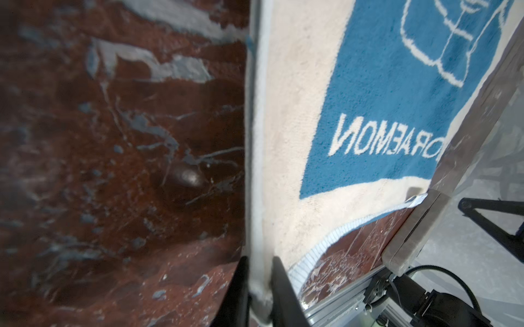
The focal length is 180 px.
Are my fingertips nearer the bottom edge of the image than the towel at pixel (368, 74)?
yes
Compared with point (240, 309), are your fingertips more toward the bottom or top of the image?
top
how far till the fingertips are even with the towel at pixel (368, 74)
~53 mm
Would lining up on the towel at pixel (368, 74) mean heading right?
yes
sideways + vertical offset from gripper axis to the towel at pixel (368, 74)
63 mm right / 83 mm up
